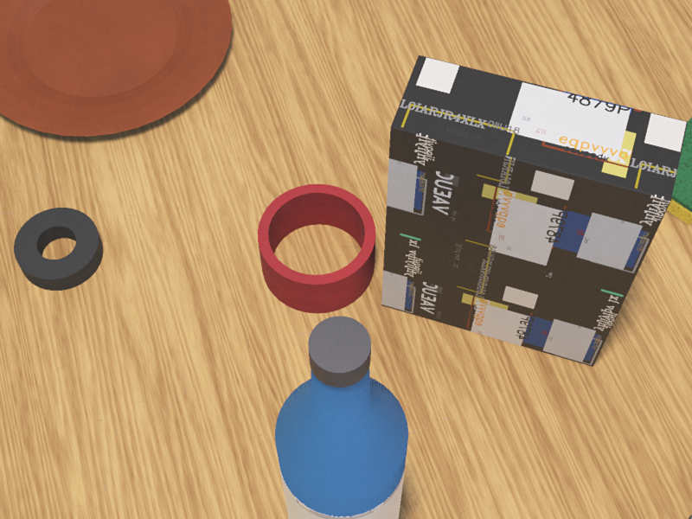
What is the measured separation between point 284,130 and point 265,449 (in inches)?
11.73

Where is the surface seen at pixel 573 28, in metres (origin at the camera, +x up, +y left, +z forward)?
(0.219, -0.215, 1.004)

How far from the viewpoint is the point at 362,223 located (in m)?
0.846

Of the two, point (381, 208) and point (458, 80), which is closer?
point (458, 80)

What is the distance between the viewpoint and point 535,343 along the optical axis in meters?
0.825

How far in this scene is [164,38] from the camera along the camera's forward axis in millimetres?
994

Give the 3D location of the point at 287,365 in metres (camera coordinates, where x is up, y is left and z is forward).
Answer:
(-0.083, 0.046, 0.829)

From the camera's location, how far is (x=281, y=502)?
773 mm

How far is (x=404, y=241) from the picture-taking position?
2.493 ft

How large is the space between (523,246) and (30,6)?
564 millimetres

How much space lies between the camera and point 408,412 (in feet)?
2.652

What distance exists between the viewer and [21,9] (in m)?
1.008

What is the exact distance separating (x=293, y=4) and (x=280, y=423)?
0.541 m

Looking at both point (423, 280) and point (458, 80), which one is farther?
point (423, 280)

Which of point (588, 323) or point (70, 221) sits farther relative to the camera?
point (70, 221)

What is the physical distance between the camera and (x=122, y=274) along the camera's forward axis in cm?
87.1

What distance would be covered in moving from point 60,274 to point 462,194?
348 millimetres

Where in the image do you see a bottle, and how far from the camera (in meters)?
(342, 432), 0.555 meters
